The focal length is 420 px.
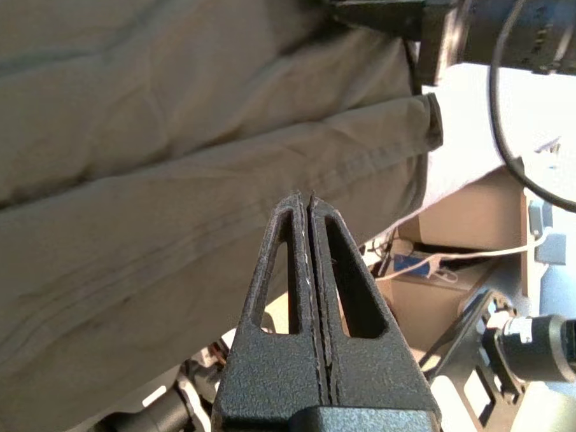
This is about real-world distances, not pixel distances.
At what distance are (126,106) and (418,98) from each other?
0.348m

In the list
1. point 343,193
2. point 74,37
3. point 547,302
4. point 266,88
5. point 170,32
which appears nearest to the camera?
point 74,37

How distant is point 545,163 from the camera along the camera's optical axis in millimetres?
1232

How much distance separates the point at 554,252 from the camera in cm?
122.9

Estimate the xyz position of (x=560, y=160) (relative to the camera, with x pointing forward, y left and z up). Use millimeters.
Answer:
(1298, -828, 170)

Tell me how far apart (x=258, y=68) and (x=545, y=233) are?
119.4cm

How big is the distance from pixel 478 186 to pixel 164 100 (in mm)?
1209

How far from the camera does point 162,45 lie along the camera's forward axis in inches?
9.63

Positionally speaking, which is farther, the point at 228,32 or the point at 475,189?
the point at 475,189

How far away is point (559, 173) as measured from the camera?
1274mm

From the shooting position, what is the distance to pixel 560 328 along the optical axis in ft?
1.651

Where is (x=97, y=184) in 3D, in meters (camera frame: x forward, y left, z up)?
(0.215, 0.101, 0.016)

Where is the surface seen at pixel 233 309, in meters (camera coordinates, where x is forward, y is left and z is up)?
(0.312, 0.042, -0.071)

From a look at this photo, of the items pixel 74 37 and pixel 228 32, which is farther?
pixel 228 32

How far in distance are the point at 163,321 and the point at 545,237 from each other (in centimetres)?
126.8

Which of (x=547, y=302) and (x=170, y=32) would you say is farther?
(x=547, y=302)

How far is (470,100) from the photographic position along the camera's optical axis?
0.630 metres

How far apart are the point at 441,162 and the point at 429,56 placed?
32.5cm

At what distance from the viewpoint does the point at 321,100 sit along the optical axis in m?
0.363

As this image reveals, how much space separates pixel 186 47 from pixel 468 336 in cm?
48.4

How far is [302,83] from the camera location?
13.43 inches

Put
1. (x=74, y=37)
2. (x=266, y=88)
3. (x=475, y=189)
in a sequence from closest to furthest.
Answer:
(x=74, y=37), (x=266, y=88), (x=475, y=189)

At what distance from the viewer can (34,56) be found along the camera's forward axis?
194 mm
